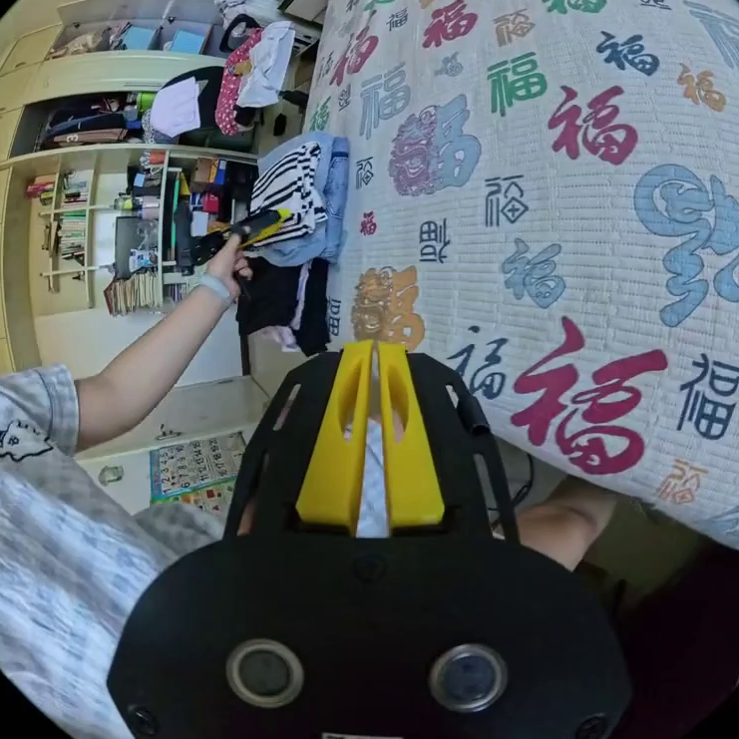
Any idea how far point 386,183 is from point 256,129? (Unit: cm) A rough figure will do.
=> 223
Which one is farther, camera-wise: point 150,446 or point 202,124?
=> point 150,446
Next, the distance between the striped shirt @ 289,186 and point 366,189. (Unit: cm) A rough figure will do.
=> 15
